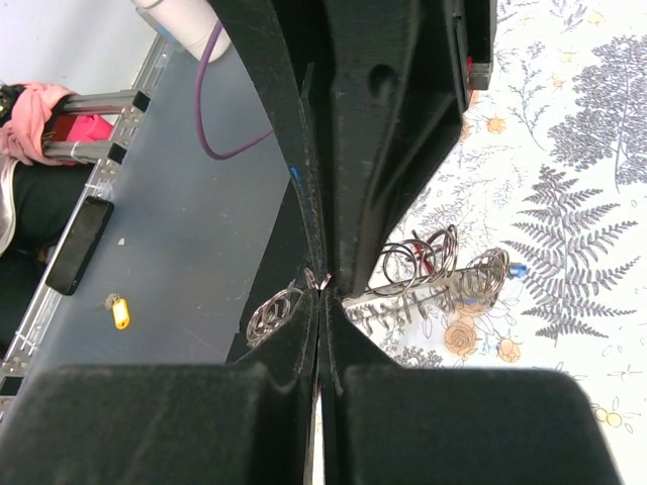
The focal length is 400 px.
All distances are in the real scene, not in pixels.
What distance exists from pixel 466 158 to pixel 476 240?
90 millimetres

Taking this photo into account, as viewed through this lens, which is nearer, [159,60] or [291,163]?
[291,163]

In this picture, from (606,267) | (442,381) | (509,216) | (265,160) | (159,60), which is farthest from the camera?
(159,60)

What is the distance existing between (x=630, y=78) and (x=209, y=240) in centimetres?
48.7

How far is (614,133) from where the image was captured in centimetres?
34.5

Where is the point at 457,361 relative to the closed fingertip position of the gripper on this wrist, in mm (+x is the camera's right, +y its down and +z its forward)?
(117, 80, 193)

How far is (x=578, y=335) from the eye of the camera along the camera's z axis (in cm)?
30.8

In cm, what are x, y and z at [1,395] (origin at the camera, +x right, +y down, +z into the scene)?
(-50.8, 23.4, 61.9)

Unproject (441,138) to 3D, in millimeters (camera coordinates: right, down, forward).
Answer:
(44, -41, 150)

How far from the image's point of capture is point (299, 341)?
0.093m

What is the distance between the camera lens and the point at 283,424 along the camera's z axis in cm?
4.9

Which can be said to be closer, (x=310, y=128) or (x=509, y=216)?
(x=310, y=128)

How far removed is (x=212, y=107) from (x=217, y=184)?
0.154 meters

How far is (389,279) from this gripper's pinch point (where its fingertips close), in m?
0.247

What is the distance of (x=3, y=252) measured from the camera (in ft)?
2.521

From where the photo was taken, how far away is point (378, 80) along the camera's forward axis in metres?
0.099

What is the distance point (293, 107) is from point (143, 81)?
760 mm

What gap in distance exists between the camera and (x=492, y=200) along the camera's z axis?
375mm

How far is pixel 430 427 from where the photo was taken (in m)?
0.031

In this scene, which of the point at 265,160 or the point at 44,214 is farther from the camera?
the point at 44,214

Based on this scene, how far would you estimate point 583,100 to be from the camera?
0.367m

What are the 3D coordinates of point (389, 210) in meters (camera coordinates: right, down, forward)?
(0.024, -0.013, 0.144)

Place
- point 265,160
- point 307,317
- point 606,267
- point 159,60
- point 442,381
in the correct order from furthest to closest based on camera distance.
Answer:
1. point 159,60
2. point 265,160
3. point 606,267
4. point 307,317
5. point 442,381

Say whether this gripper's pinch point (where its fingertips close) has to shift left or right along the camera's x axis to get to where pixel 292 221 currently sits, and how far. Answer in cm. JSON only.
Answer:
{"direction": "left", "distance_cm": 3.6}

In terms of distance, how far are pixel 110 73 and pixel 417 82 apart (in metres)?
1.002

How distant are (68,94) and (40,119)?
0.077 m

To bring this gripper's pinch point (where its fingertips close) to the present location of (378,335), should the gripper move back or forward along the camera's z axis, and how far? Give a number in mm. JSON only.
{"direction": "forward", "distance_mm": 233}
